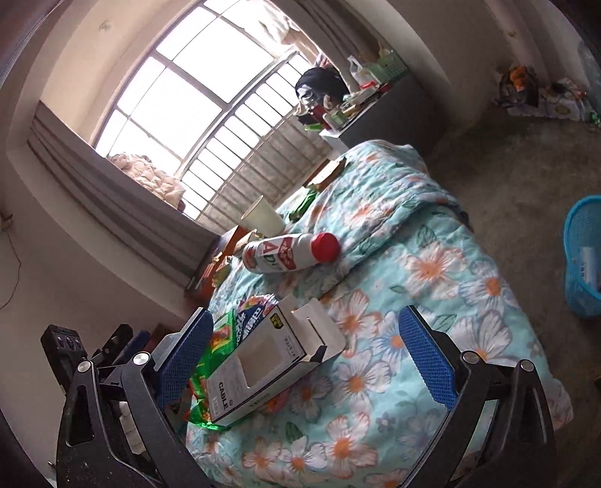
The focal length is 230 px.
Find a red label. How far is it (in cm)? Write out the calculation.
Location: (284, 253)
Edge pixels: (284, 238), (288, 269)
Apparent span = sqrt((288 - 284)**2 + (269 - 238)**2) = 31 px
True span ~ 4.4 cm
Depth = focal length * true span / apparent span = 230 * 4.4 / 31 = 32.6 cm
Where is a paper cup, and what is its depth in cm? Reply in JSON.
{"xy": [261, 217], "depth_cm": 48.2}
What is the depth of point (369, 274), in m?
0.249
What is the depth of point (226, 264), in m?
0.625
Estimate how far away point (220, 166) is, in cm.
216.9
